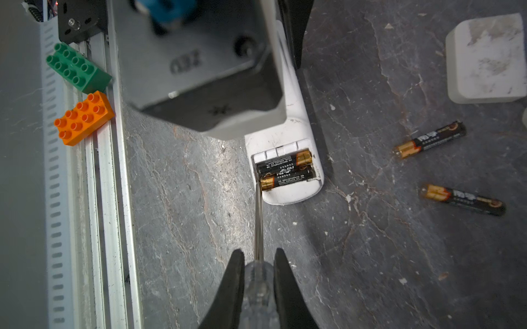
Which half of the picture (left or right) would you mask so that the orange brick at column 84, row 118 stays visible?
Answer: right
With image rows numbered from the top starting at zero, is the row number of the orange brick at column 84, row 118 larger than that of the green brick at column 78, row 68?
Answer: yes
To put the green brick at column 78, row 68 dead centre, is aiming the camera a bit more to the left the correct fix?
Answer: yes
